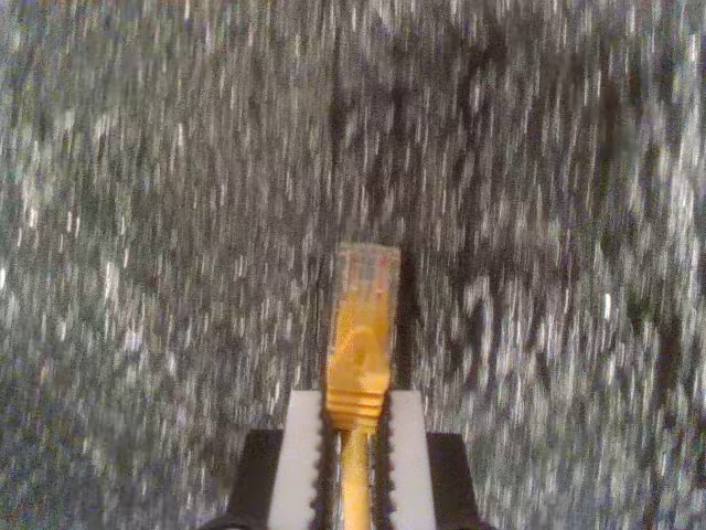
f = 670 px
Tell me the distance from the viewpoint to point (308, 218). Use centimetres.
Maybe 21.6 centimetres.

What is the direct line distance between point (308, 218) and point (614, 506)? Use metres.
The distance is about 0.147 metres.

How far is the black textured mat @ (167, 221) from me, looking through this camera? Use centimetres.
The black textured mat @ (167, 221) sits about 22.0 centimetres away.

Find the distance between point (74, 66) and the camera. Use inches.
I'd estimate 8.2 inches.

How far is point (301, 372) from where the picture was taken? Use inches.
Looks like 9.2 inches.

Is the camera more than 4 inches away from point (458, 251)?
Yes

